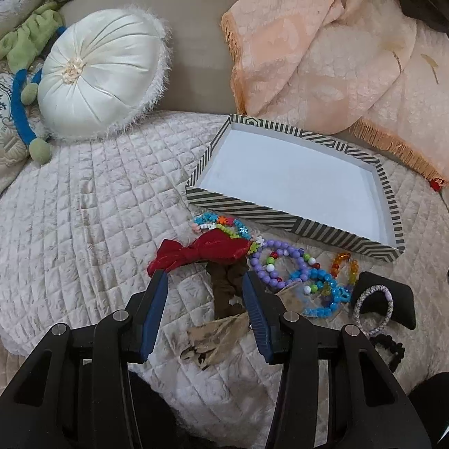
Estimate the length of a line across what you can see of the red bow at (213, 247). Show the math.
True size ~ 10.2 cm
Edges: (156, 256), (249, 242)
Size in pixels = sqrt((249 - 156)**2 + (256 - 242)**2) = 94 px
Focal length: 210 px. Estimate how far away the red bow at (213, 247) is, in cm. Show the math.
Depth = focal length * true size / size in pixels = 210 * 10.2 / 94 = 22.8 cm
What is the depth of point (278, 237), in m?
0.26
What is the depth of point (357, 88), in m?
0.29
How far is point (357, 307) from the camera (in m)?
0.18
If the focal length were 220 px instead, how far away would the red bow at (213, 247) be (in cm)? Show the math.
Depth = focal length * true size / size in pixels = 220 * 10.2 / 94 = 23.9 cm
